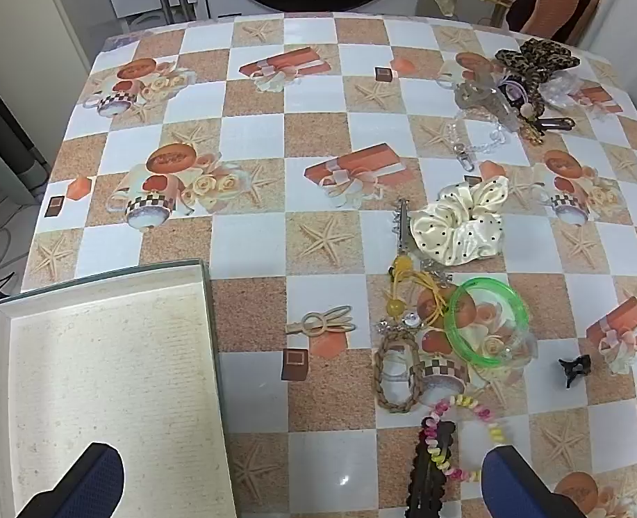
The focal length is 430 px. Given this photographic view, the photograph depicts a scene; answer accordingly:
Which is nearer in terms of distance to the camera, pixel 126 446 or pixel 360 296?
pixel 126 446

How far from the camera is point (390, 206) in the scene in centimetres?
39.1

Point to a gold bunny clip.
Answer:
[320, 323]

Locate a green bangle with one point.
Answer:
(488,322)

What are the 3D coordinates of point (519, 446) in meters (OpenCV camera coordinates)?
(0.166, 0.145, 0.297)

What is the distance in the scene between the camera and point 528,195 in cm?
40.6

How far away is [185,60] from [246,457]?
0.457 m

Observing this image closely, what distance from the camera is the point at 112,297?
1.122 ft

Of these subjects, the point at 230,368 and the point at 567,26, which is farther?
the point at 567,26

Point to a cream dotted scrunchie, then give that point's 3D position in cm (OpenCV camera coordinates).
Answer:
[462, 231], at (11.8, -2.4, 33.8)

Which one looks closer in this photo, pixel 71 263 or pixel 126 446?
pixel 126 446

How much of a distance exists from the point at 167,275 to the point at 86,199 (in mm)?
148

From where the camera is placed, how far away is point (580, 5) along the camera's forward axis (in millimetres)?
695

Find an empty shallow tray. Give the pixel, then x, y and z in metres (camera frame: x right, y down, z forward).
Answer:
(18, 405), at (-0.264, 0.119, 0.292)

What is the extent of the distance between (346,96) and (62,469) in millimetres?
461

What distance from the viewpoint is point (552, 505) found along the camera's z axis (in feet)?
0.233

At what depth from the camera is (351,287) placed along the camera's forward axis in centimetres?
35.5

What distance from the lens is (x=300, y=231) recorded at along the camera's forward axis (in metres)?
0.377

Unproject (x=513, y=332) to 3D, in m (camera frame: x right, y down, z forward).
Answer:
(0.170, 0.059, 0.340)

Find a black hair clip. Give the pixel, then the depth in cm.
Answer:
[429, 485], 27.6 cm

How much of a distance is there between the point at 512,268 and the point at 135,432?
0.355 m

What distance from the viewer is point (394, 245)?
37.4cm
